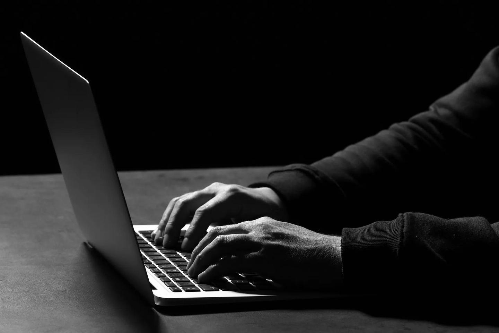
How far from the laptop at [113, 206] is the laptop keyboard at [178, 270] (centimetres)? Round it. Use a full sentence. Taking depth into account, the laptop keyboard at [178, 270] and the laptop at [113, 206] are 12 cm apart.
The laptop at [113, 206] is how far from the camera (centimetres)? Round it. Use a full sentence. From where the picture was taken, the laptop at [113, 206] is about 88 cm away.
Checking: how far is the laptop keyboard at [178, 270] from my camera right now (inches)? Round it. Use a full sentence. The distance from the camera to the laptop keyboard at [178, 270] is 38 in.
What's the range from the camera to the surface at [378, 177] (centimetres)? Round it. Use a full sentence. Looking through the camera, the surface at [378, 177] is about 125 cm away.
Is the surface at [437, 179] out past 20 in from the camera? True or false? True.
